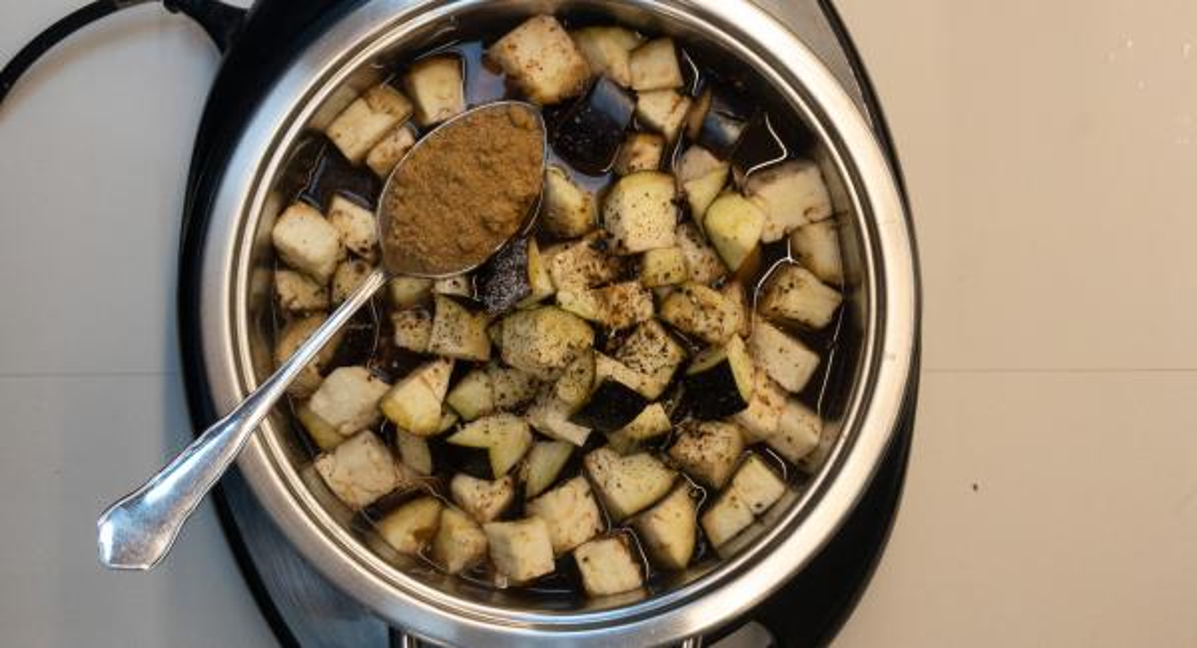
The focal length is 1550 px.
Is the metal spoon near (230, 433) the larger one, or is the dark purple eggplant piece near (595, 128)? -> The metal spoon is physically larger.
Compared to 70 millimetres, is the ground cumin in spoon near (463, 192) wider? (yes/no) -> no
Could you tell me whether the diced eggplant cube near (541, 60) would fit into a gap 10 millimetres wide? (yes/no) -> no
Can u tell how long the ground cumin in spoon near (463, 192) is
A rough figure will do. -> Roughly 68 millimetres.
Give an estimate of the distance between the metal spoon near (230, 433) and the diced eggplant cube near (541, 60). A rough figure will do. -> Looks like 154 millimetres.
